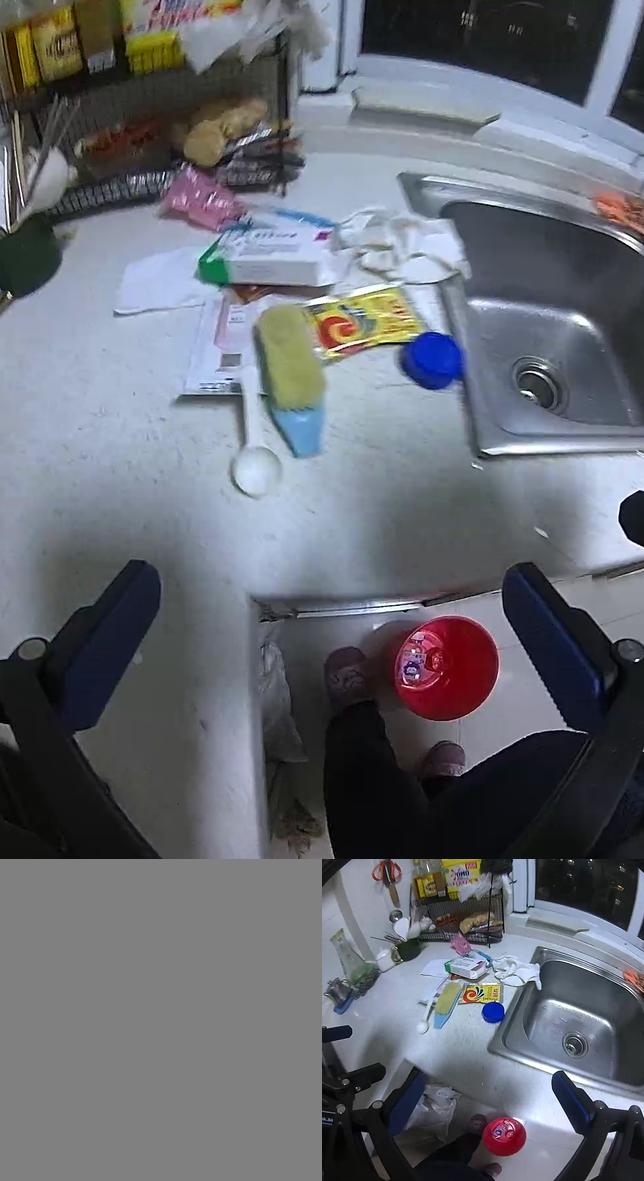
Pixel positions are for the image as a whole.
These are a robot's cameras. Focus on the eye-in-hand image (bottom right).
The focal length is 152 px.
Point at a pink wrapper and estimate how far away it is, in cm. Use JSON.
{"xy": [460, 944], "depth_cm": 41.6}
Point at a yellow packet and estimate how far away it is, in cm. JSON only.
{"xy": [483, 993], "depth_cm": 32.2}
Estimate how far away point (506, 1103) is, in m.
0.21
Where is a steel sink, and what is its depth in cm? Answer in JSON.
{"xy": [574, 1029], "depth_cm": 46.7}
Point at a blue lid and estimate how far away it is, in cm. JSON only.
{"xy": [493, 1012], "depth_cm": 28.1}
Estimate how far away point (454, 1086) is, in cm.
22.7
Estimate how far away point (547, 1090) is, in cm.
21.1
